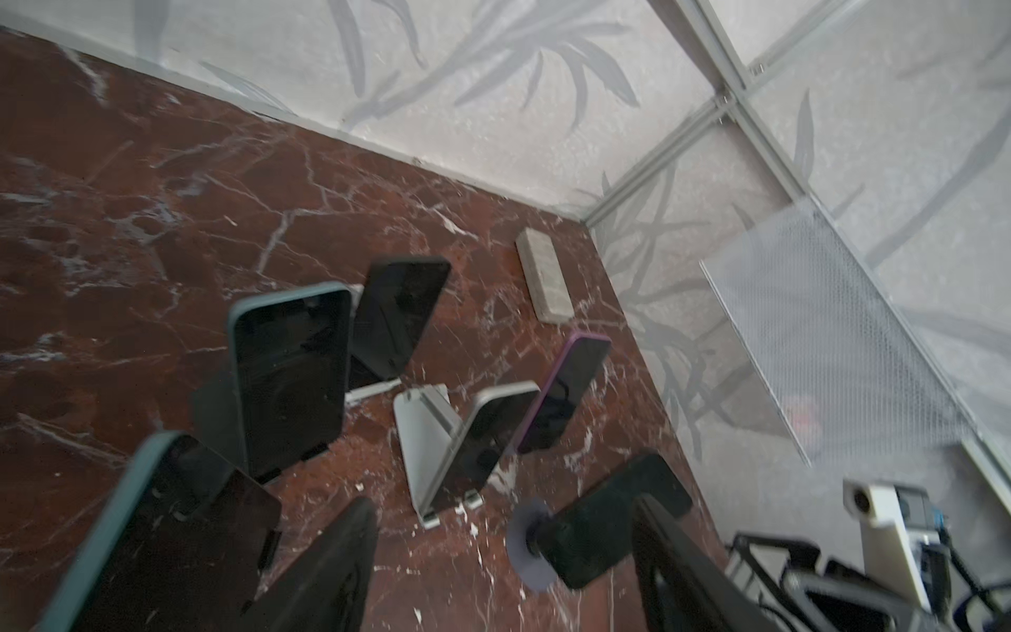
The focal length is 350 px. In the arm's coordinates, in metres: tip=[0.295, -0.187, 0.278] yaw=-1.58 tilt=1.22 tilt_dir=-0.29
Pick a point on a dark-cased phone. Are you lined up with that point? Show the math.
Dark-cased phone: pixel (289, 330)
Where the gripper would land if it went straight down: (287, 574)
Error right in the picture ~ -0.062 m
Error up in the picture ~ 0.105 m
Picture right, in the arm's axes = (cos(yaw), sin(yaw)) = (cos(-1.58), sin(-1.58)) = (-0.009, -1.000)
Picture up, in the arm's axes = (-sin(yaw), cos(yaw)) = (1.000, -0.009)
Move = error right * picture right + error up * picture up = -0.062 * (-0.009, -1.000) + 0.105 * (1.000, -0.009) = (0.106, 0.061) m
Goal = tip + move = (0.295, -0.187) + (0.106, 0.061) = (0.401, -0.126) m
Distance to move = sqrt(0.106**2 + 0.061**2) = 0.122 m
Lined up (within 0.02 m)? 0.122 >= 0.02, so no
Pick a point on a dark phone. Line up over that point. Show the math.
Dark phone: pixel (584, 541)
Where the gripper would land if it went straight down: (287, 574)
Error right in the picture ~ 0.237 m
Error up in the picture ~ 0.029 m
Picture right, in the arm's axes = (cos(yaw), sin(yaw)) = (cos(-1.58), sin(-1.58)) = (-0.009, -1.000)
Picture up, in the arm's axes = (-sin(yaw), cos(yaw)) = (1.000, -0.009)
Move = error right * picture right + error up * picture up = 0.237 * (-0.009, -1.000) + 0.029 * (1.000, -0.009) = (0.027, -0.237) m
Goal = tip + move = (0.295, -0.187) + (0.027, -0.237) = (0.322, -0.424) m
Distance to move = sqrt(0.027**2 + (-0.237)**2) = 0.239 m
Already lined up (within 0.02 m)? 0.239 >= 0.02, so no
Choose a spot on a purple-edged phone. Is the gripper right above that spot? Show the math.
Purple-edged phone: pixel (584, 352)
Where the gripper would land if it went straight down: (287, 574)
Error right in the picture ~ 0.191 m
Error up in the picture ~ 0.177 m
Picture right, in the arm's axes = (cos(yaw), sin(yaw)) = (cos(-1.58), sin(-1.58)) = (-0.009, -1.000)
Picture up, in the arm's axes = (-sin(yaw), cos(yaw)) = (1.000, -0.009)
Move = error right * picture right + error up * picture up = 0.191 * (-0.009, -1.000) + 0.177 * (1.000, -0.009) = (0.175, -0.193) m
Goal = tip + move = (0.295, -0.187) + (0.175, -0.193) = (0.470, -0.380) m
Distance to move = sqrt(0.175**2 + (-0.193)**2) = 0.261 m
Lined up (within 0.02 m)? 0.261 >= 0.02, so no
